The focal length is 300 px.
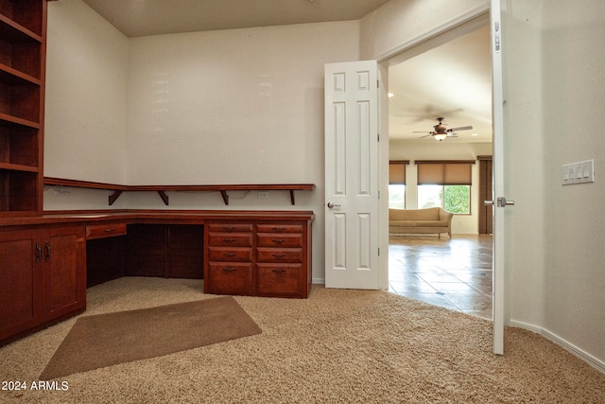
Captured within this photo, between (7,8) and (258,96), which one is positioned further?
(258,96)

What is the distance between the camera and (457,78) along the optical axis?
188 inches

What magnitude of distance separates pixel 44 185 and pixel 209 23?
2.37 m

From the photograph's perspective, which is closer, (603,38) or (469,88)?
(603,38)

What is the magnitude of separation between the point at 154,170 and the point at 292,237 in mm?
1998

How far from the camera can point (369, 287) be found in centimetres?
300

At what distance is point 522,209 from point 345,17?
2615 millimetres

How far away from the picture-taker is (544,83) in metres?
1.97

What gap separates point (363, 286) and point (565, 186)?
1.81 m

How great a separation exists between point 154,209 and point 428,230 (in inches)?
272

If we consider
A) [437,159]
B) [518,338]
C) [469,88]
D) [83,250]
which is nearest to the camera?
[518,338]

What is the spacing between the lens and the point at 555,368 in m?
1.58

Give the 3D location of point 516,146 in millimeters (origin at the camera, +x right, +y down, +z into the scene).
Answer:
(1504, -392, 2105)

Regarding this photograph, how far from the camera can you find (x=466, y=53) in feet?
13.2

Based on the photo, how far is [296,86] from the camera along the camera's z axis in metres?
3.41

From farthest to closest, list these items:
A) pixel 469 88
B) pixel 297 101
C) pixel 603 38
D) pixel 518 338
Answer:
pixel 469 88
pixel 297 101
pixel 518 338
pixel 603 38

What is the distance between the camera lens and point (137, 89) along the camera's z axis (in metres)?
3.63

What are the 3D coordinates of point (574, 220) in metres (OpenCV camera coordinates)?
(1.59, 0.11, 1.75)

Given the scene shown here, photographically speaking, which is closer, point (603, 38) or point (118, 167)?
point (603, 38)

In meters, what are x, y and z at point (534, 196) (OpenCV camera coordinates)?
(1.57, -0.04, 2.03)

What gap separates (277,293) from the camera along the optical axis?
9.07 feet

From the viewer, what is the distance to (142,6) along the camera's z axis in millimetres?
3109

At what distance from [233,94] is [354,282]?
2503 mm
